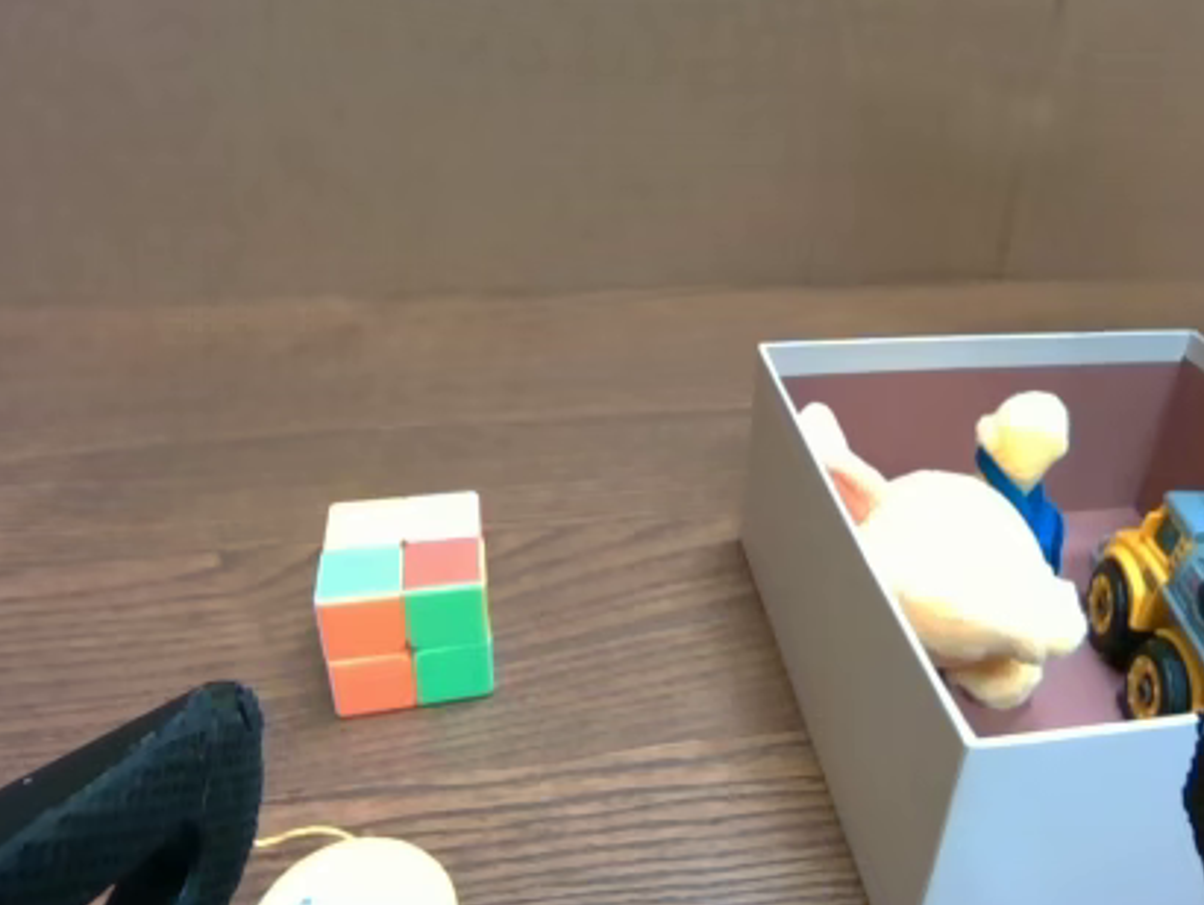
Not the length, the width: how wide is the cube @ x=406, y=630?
1.9 in
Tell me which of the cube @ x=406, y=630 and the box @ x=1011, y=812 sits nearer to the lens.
the box
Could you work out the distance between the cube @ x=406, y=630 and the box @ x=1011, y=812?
7.1 in
